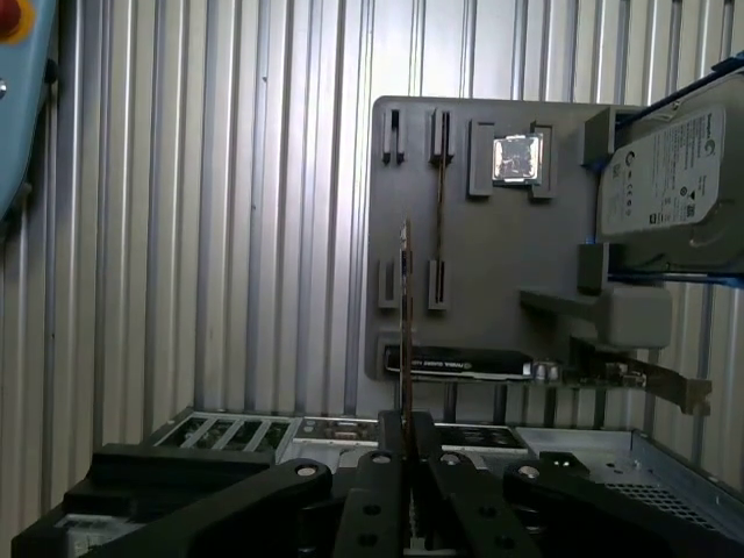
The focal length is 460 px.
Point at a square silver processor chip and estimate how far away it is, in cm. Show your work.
Pixel: (517, 154)
Endpoints: (517, 135), (517, 184)
Apparent size = 184 - 135 = 49 px
Physical size ≈ 3.5 cm
Depth = focal length · physical size / apparent size = 460 · 3.5 / 49 = 32.9 cm
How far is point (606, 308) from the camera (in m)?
0.218
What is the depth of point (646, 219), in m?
0.281
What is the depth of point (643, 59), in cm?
34.8
